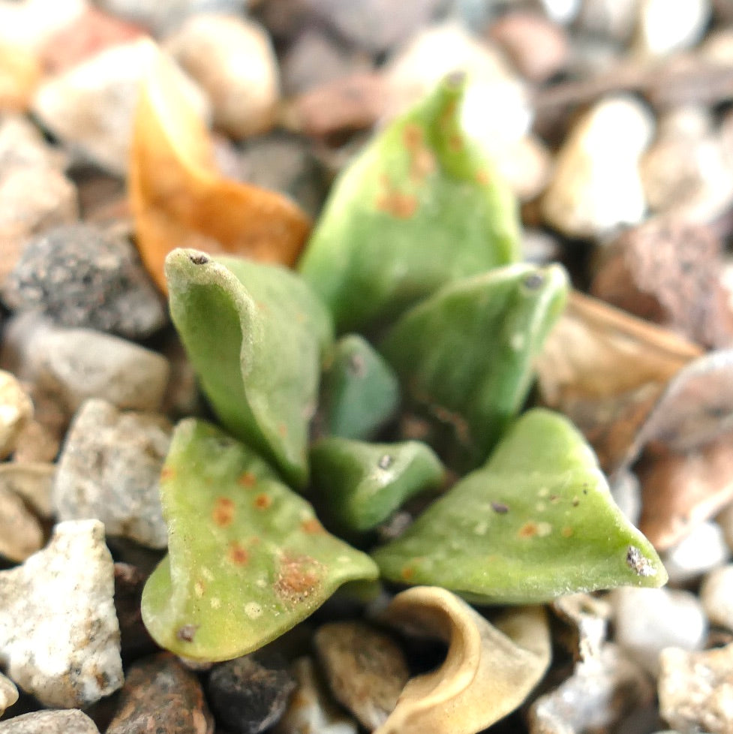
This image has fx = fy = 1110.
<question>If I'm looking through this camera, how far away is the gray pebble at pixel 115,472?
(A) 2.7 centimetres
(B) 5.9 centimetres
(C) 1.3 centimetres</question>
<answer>(B)</answer>
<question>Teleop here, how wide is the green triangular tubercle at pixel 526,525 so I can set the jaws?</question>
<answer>0.9 centimetres.</answer>
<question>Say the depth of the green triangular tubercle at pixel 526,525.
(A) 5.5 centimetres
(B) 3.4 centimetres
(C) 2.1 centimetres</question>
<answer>(A)</answer>
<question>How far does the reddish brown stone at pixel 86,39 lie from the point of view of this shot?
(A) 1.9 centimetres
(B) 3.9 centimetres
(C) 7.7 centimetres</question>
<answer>(C)</answer>
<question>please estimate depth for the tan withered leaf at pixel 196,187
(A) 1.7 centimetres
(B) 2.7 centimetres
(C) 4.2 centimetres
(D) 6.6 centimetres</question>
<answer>(D)</answer>
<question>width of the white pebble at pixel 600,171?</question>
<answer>0.7 centimetres.</answer>
